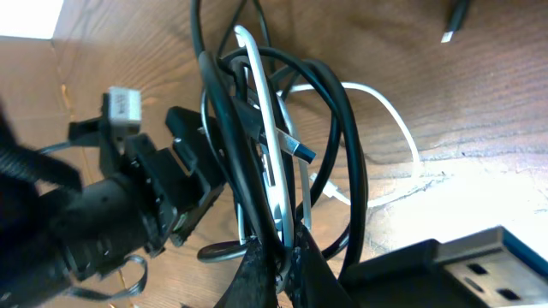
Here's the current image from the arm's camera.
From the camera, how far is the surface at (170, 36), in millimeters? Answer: 380 millimeters
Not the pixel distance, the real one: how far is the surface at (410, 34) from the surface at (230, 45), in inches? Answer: 7.4 inches
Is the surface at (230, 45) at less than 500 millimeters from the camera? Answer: yes
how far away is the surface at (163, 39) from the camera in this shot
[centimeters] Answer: 39.3 centimeters
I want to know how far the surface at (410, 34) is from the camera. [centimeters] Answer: 19.1 centimeters
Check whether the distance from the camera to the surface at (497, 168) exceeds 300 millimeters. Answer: no
